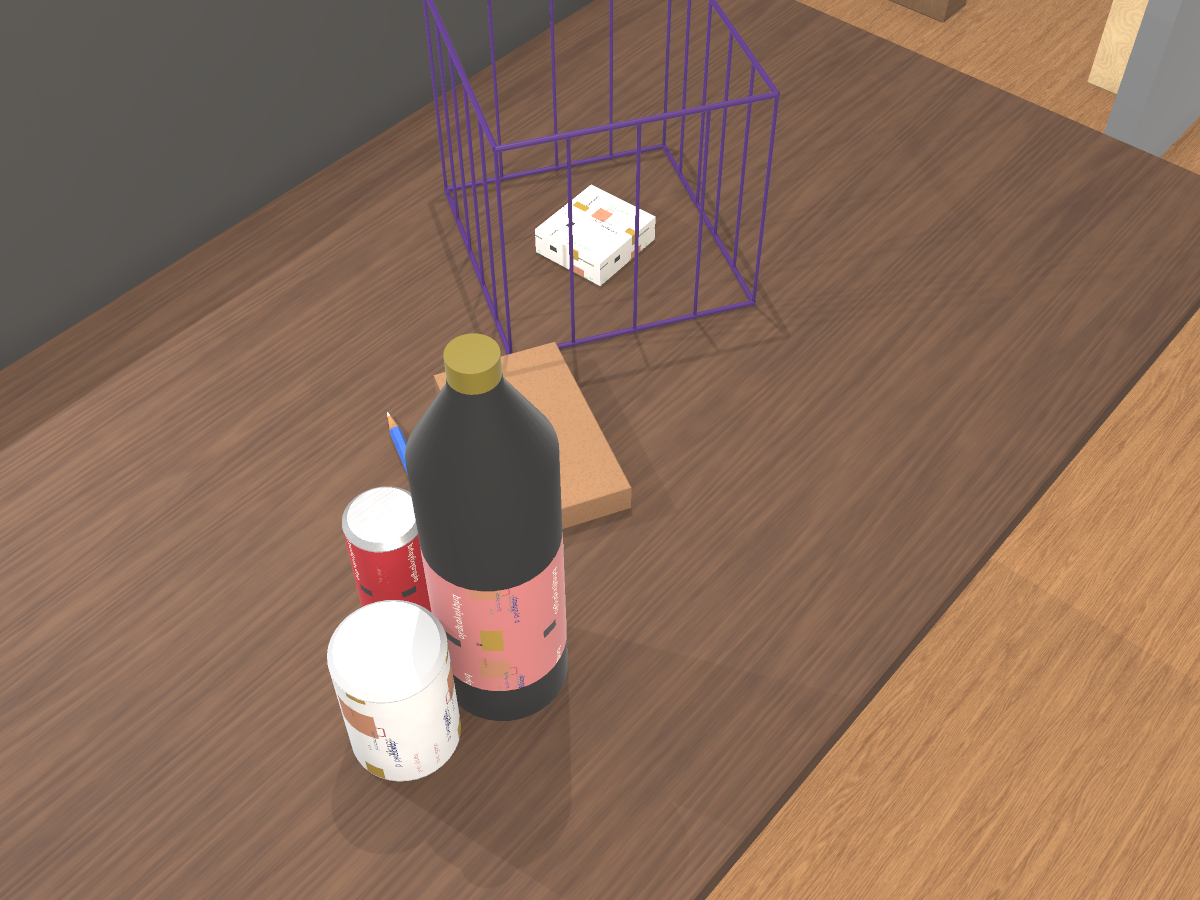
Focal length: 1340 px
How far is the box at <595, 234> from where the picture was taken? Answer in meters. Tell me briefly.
About 1.200 m from the camera.

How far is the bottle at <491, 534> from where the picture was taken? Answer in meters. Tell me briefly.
About 0.754 m from the camera.

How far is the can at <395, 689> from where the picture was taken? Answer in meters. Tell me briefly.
About 0.805 m from the camera.

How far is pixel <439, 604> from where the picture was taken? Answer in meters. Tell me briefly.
About 0.833 m from the camera.

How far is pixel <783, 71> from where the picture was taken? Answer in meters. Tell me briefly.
About 1.412 m from the camera.

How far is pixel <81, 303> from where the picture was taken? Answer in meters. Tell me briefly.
About 1.161 m from the camera.

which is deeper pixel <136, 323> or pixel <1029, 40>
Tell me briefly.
Pixel <1029, 40> is the farther one.

